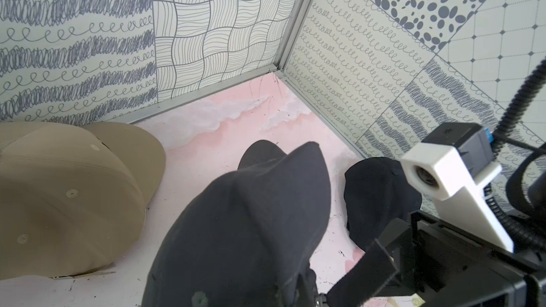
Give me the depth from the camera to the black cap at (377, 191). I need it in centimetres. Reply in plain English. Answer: It's 44.9 centimetres away.
